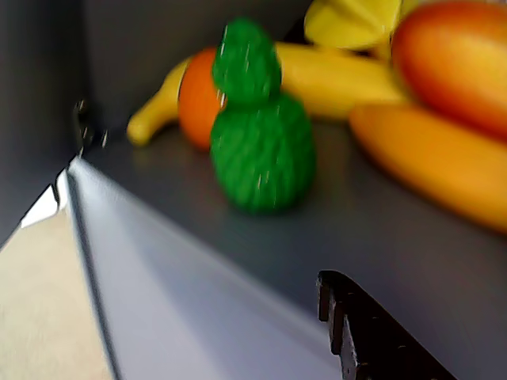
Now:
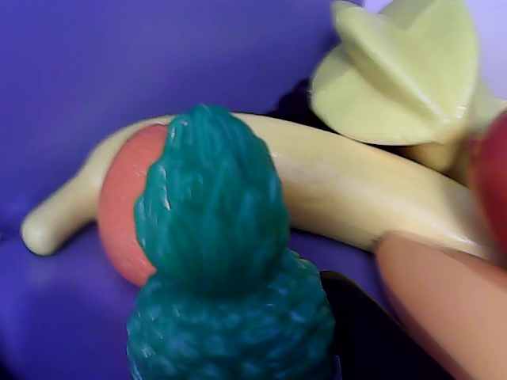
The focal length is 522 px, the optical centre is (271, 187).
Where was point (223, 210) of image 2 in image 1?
[248, 65]
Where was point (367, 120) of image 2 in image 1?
[338, 36]
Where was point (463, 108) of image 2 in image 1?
[395, 17]
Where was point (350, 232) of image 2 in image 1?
[333, 107]
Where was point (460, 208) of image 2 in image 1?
[396, 81]
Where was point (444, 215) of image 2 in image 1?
[387, 86]
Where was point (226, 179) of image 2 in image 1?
[249, 52]
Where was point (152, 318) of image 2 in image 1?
[222, 125]
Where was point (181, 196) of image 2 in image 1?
[230, 62]
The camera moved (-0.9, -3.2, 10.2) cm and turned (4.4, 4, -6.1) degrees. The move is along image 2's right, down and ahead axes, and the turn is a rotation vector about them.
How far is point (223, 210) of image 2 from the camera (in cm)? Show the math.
Same point in image 1: (248, 65)
Lens distortion: small
Without the rotation = (248, 65) rotated by (-4.4, -4, 6.1) degrees = (223, 102)
Disparity in y = 102 - 210 = -108 px
Pixels from centre = 102 - 187 = -85 px
Depth = (focal length * move down - pixels from centre * move ahead) / disparity = (522 * (-3.2) - (-85) * 10.2) / (-108) = (-1670.4 - (-867)) / (-108) = -803.4 / (-108) = 7.4 cm
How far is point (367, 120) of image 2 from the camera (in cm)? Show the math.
Same point in image 1: (338, 36)
Lens distortion: small
Without the rotation = (338, 36) rotated by (-4.4, -4, 6.1) degrees = (314, 85)
Disparity in x = 314 - 367 = -53 px
Pixels from centre = 314 - 271 = 43 px
Depth = (focal length * move right - pixels from centre * move ahead) / disparity = (522 * (-0.9) - 43 * 10.2) / (-53) = (-469.8 - 438.6) / (-53) = -908.4 / (-53) = 17.1 cm
